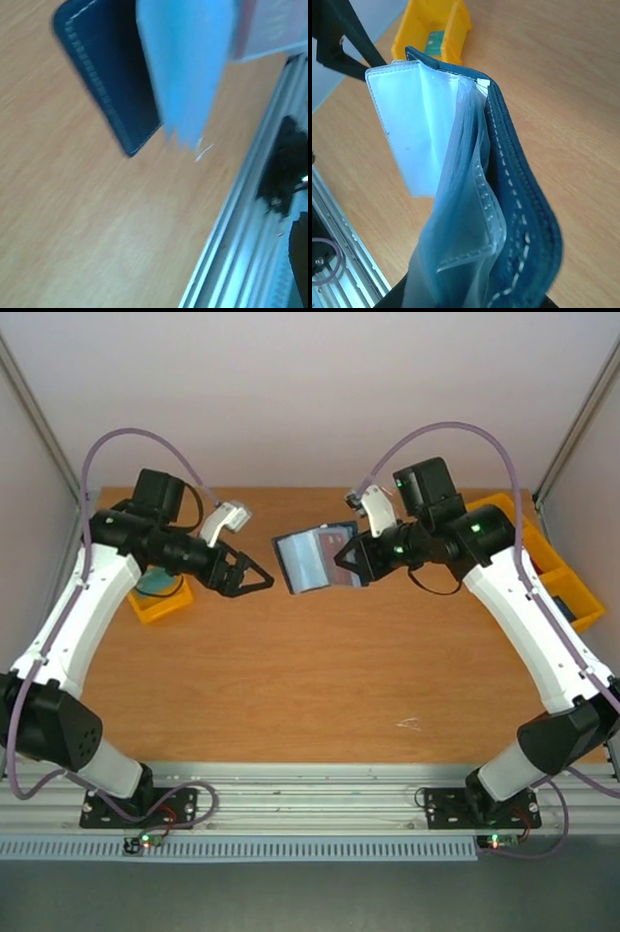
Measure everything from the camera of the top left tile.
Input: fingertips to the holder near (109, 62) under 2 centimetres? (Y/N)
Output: N.
